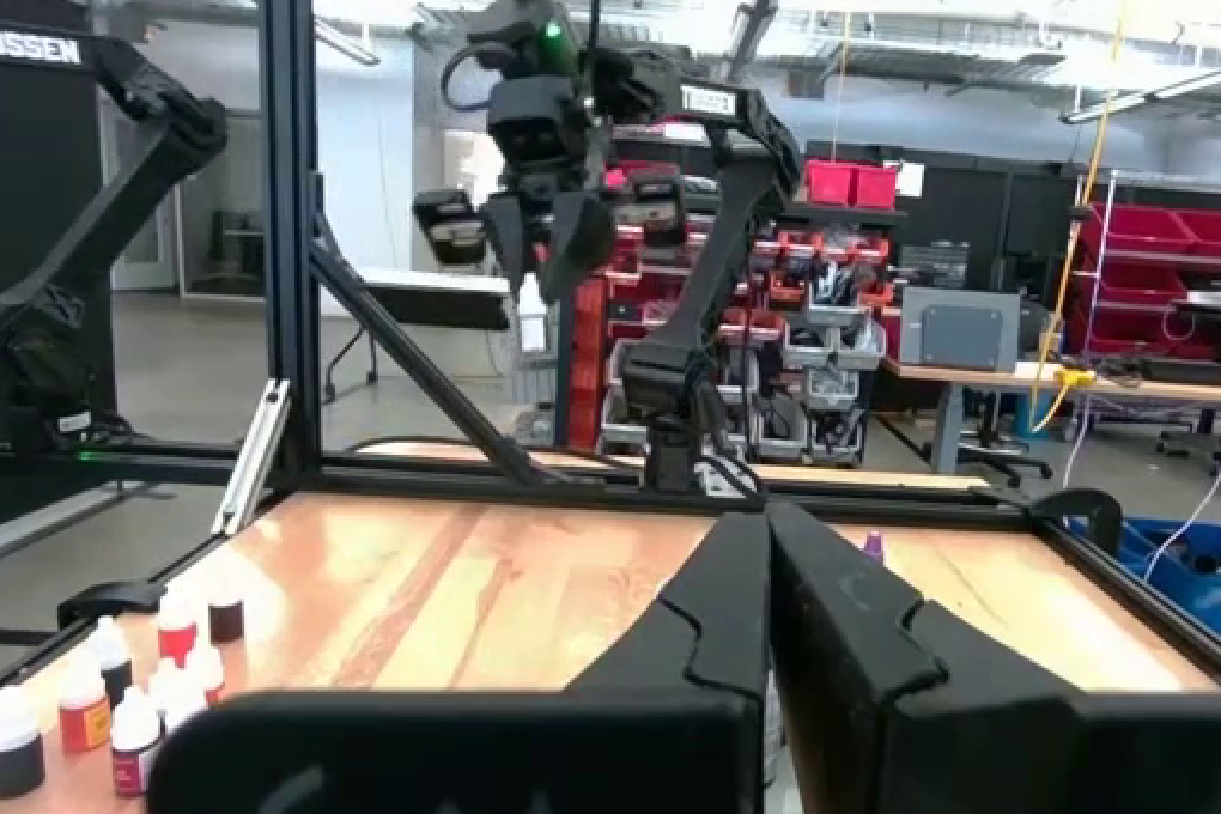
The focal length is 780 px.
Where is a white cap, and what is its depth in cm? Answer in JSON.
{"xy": [10, 717], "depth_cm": 34.0}
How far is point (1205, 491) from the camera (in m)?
3.384
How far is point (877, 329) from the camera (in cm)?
230.2
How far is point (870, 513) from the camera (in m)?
0.761
